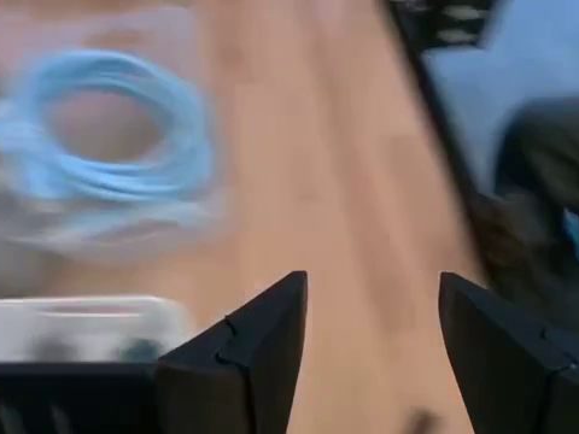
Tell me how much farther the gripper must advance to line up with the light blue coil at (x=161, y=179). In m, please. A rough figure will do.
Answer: In the gripper's forward direction, the gap from the tips to the light blue coil at (x=161, y=179) measures 0.18 m.
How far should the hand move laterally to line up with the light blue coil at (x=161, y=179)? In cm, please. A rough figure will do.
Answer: Compared with the fingertips, the light blue coil at (x=161, y=179) sits off to the side by 14 cm left.
